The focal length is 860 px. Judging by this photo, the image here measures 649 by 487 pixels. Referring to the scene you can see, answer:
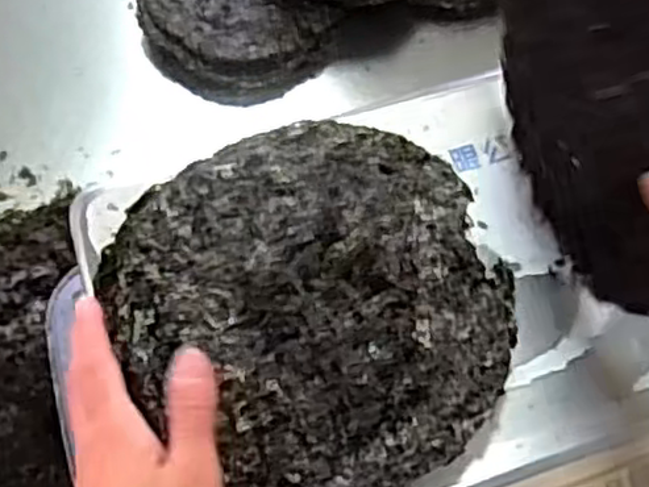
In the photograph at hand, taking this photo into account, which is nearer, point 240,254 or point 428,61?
point 240,254

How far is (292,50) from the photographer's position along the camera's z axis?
2.732ft

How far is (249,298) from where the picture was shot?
452 millimetres

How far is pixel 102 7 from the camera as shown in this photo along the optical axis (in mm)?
887

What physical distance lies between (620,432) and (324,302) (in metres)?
0.18

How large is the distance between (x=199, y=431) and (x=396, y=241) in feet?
0.47

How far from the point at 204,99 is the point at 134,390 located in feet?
1.53

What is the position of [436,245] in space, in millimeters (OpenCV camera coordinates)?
(61, 1, 467)

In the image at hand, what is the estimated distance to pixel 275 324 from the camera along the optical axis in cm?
44.8

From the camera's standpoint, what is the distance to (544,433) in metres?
0.47

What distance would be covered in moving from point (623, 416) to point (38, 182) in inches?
22.81

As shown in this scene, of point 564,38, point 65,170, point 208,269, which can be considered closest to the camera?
point 564,38

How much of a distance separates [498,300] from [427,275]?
0.130ft

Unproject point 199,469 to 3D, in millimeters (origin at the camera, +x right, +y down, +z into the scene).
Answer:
(-54, 98, 380)

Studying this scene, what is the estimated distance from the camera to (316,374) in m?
0.43

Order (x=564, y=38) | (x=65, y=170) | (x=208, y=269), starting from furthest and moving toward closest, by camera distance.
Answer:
(x=65, y=170)
(x=208, y=269)
(x=564, y=38)

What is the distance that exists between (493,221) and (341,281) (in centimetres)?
11.1

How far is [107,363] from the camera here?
0.40 meters

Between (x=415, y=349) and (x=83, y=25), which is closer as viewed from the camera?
(x=415, y=349)

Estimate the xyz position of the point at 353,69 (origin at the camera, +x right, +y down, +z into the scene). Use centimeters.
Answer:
(3.0, -17.9, 87.0)

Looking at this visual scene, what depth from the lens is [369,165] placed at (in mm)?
486

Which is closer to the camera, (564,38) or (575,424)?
(564,38)

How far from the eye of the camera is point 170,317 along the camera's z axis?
0.45 m
